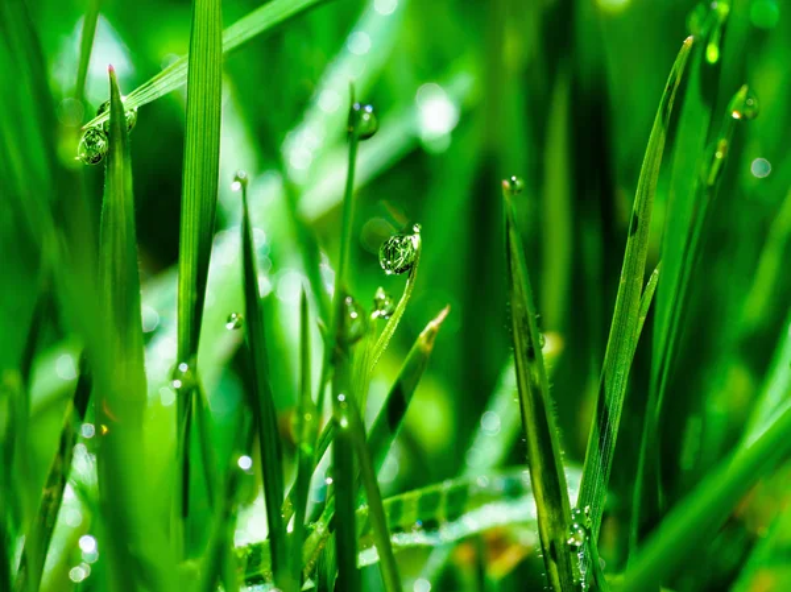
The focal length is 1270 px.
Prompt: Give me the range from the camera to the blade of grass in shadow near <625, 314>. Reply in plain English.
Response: Roughly 62 mm.

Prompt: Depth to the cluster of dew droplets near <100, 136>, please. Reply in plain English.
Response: Depth: 71 mm.

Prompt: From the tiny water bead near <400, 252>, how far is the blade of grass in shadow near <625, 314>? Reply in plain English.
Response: About 14 mm, straight-line.

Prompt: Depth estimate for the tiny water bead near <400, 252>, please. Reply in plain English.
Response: The camera is 70 mm from the tiny water bead near <400, 252>.

